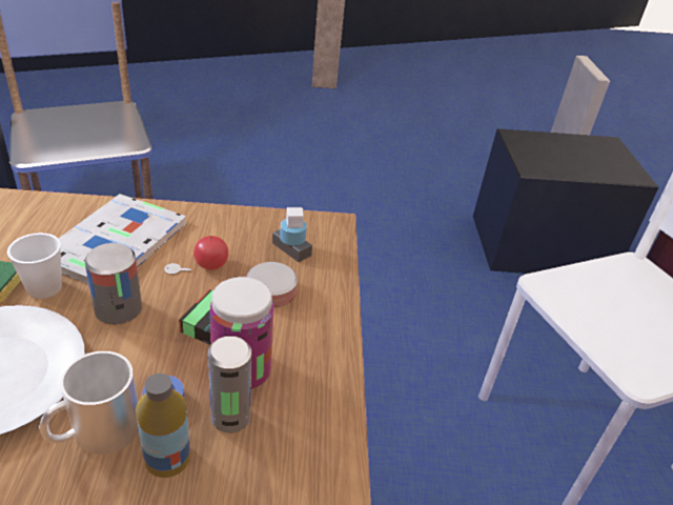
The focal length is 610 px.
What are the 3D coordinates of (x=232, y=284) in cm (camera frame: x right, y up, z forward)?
(-14.0, -4.3, 81.9)

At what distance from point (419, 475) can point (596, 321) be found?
23.83 inches

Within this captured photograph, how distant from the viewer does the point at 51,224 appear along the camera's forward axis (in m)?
1.123

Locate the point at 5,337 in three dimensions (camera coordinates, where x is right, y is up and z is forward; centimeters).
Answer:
(-49.5, -12.7, 88.7)

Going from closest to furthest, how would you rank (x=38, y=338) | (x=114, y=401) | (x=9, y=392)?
1. (x=114, y=401)
2. (x=9, y=392)
3. (x=38, y=338)

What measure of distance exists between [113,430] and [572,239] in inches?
77.00

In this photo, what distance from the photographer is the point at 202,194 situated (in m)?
2.646

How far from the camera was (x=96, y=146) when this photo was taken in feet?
6.477

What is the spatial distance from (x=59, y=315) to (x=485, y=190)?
1949 mm

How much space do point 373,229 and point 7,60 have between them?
1482mm

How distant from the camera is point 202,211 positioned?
3.943 feet

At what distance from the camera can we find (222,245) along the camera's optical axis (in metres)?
1.041

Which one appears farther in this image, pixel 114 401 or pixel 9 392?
pixel 9 392

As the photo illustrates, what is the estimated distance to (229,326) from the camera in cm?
78.2

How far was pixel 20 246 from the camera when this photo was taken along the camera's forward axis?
37.55 inches

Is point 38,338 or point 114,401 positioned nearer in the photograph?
point 114,401

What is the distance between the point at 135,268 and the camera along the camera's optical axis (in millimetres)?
906

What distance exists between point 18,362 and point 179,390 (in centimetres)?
24.6

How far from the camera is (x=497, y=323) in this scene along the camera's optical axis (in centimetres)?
216.6

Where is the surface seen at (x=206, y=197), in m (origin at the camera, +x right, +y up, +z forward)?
(-0.564, 0.240, 2.629)

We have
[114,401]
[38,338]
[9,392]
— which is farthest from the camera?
[38,338]

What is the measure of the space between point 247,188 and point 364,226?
56.2 centimetres
